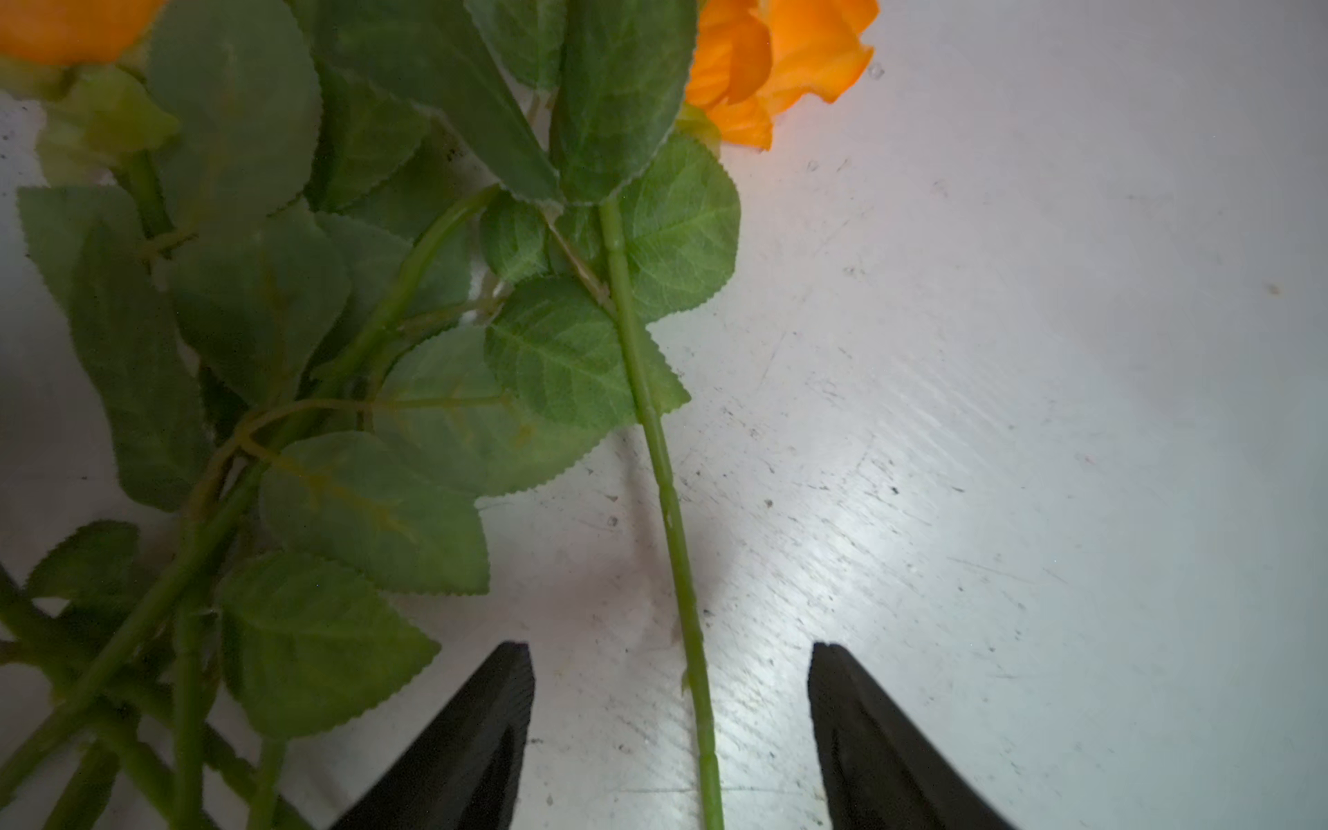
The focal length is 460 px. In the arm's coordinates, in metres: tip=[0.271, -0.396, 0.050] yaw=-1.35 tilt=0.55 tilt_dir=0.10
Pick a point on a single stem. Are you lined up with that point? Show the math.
Single stem: at (664, 503)
Spot straight below the gripper: (657, 610)
Gap right in the picture: about 0.002 m
Gap up in the picture: about 0.028 m
Picture right, in the arm's axes = (cos(yaw), sin(yaw)) = (cos(-1.35), sin(-1.35)) = (0.219, -0.976)
Picture up, in the arm's axes = (-sin(yaw), cos(yaw)) = (0.976, 0.219)
Move = gap right * picture right + gap up * picture up = 0.002 * (0.219, -0.976) + 0.028 * (0.976, 0.219) = (0.028, 0.004) m
New position = tip + move = (0.271, -0.396) + (0.028, 0.004) = (0.299, -0.392) m
Distance to move = sqrt(0.028^2 + 0.004^2) = 0.028 m
Lined up (within 0.02 m)? 0.028 >= 0.02, so no
